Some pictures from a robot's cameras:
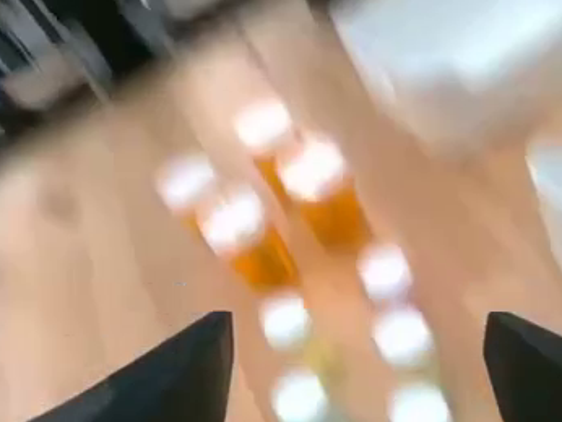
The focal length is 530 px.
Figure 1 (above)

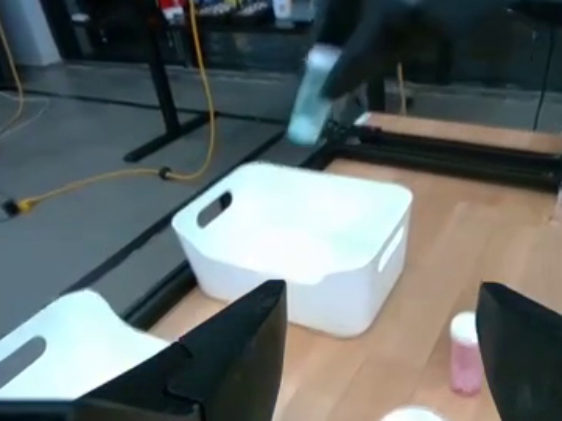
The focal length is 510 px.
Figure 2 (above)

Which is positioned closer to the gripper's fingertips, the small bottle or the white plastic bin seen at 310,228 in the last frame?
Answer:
small bottle
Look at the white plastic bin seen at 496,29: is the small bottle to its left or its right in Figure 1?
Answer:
left
